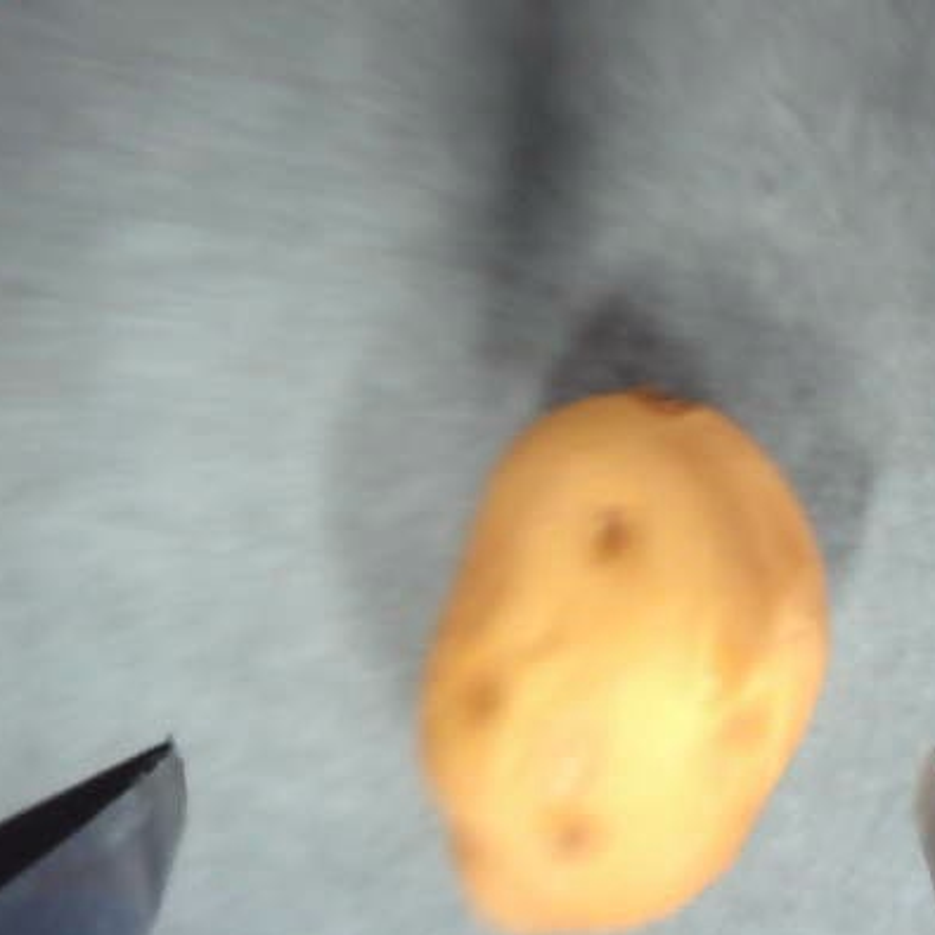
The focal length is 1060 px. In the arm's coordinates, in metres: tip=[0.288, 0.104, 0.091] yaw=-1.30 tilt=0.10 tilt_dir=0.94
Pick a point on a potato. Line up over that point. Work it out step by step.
Potato: pixel (628, 661)
Where the gripper would land: (581, 679)
Error right in the image ≈ 0.007 m
Error up in the image ≈ 0.003 m
Image right, in the arm's axes = (cos(yaw), sin(yaw)) = (cos(-1.30), sin(-1.30)) = (0.267, -0.964)
Image up, in the arm's axes = (-sin(yaw), cos(yaw)) = (0.964, 0.267)
Move = error right × image right + error up × image up = 0.007 × (0.267, -0.964) + 0.003 × (0.964, 0.267) = (0.005, -0.006) m
Goal = tip + move = (0.288, 0.104) + (0.005, -0.006) = (0.293, 0.098) m
Distance to move = √(0.005² + (-0.006)²) = 0.008 m
Lined up already (within 0.02 m)? 0.008 < 0.02, so yes
